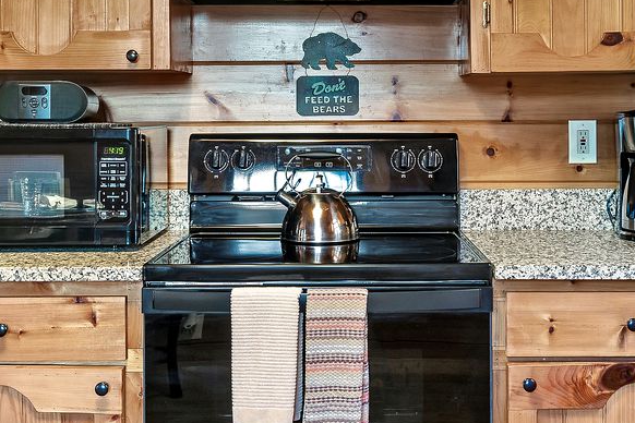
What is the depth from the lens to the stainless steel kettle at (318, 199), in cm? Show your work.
Edge pixels: (318, 151), (318, 246)
True span across the view ≈ 22.0 cm
Span in the image = 246 - 151 = 95 px
Focal length ≈ 900 px
Distance from the camera = focal length · true span / span in the image = 900 · 22.0 / 95 = 208.4 cm
